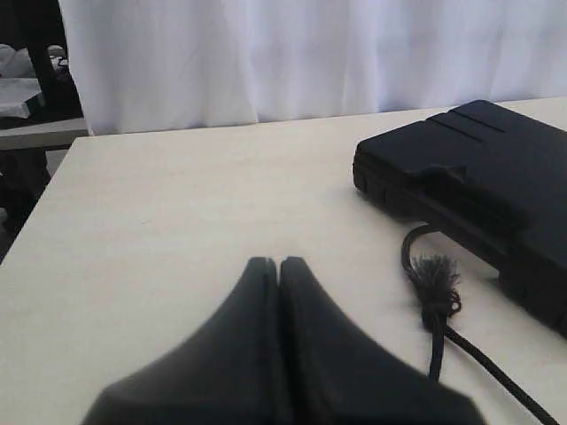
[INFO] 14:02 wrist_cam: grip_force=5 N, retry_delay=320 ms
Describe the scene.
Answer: A pale tabletop stretches out in front of a dark gripper, with a black case and a bundled black cable on the right side. A white curtain hangs behind the table, and some cluttered items sit in the background at the left.
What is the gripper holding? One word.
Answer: Nothing
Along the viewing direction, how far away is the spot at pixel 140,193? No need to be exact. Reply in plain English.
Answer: Around 52 cm.
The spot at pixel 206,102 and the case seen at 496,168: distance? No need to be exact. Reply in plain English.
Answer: About 41 cm.
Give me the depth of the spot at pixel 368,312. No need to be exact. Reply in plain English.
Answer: Roughly 36 cm from the viewpoint.
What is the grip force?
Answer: 5 N
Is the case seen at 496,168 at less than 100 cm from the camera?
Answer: yes
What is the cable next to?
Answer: The black cable is next to the black case on the table.
